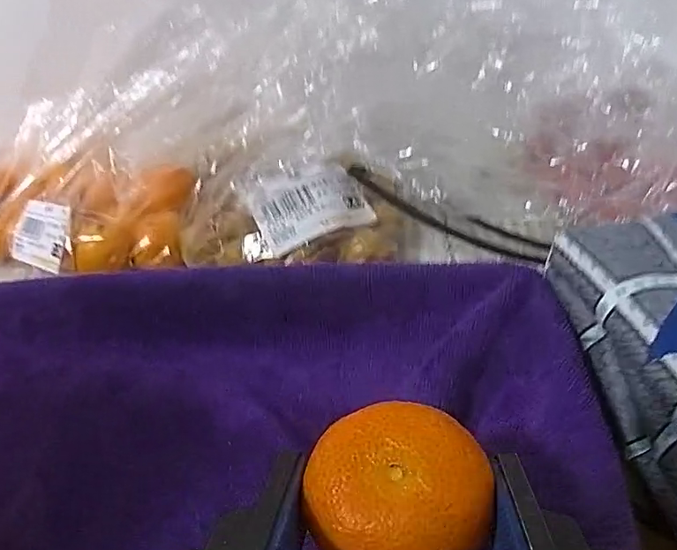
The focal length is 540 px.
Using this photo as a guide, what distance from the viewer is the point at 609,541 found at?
0.346ft

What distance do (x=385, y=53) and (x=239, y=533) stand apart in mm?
258

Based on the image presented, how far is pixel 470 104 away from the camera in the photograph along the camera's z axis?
0.913 ft

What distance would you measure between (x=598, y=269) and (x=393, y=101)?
15.8cm

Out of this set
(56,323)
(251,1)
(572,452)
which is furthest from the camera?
(251,1)

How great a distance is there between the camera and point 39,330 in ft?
0.72

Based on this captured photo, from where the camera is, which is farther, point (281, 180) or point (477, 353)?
point (281, 180)

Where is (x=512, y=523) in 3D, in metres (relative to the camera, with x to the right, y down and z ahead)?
(0.031, 0.045, 0.087)

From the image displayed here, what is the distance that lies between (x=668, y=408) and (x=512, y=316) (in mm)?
63

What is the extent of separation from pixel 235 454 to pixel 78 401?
3.11 inches

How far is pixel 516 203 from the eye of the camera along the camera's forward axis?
0.24 m

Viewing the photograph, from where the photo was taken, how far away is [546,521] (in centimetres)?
8.8

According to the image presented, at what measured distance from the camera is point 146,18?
0.30 metres

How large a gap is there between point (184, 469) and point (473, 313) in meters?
0.11

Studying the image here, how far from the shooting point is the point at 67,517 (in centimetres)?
15.9

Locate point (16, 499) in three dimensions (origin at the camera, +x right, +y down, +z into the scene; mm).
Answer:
(-123, 79, 165)

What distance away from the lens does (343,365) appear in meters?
0.20

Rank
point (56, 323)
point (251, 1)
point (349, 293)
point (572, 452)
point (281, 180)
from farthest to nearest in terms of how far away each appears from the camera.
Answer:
point (251, 1), point (281, 180), point (56, 323), point (349, 293), point (572, 452)

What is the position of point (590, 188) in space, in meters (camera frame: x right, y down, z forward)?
(0.119, -0.043, 0.237)

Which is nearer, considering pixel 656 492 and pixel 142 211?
pixel 656 492

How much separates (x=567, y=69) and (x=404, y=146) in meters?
0.11

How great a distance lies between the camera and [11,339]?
221 millimetres

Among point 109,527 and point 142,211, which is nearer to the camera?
point 109,527
